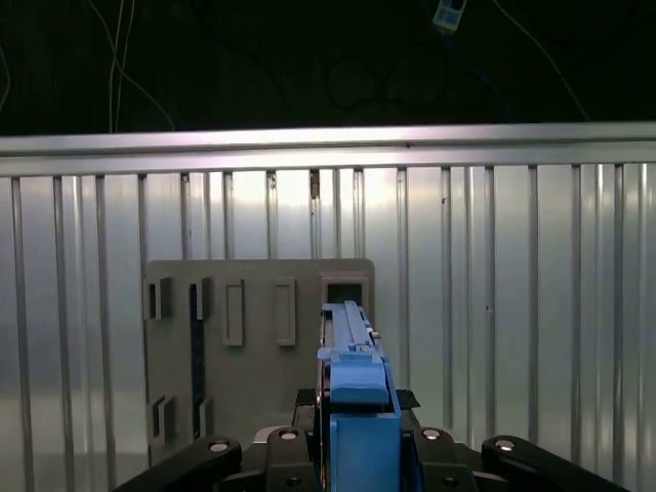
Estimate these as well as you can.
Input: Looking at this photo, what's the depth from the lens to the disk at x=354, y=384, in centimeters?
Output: 12.5cm.
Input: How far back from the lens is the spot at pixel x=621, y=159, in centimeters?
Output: 36.7cm.
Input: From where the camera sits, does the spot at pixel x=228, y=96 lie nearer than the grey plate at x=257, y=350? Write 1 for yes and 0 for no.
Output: 0
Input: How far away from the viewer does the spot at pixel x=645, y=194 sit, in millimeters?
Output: 369mm.
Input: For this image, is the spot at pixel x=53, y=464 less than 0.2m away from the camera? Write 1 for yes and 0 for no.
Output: 0
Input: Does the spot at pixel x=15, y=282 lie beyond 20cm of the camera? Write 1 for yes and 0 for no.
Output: 1
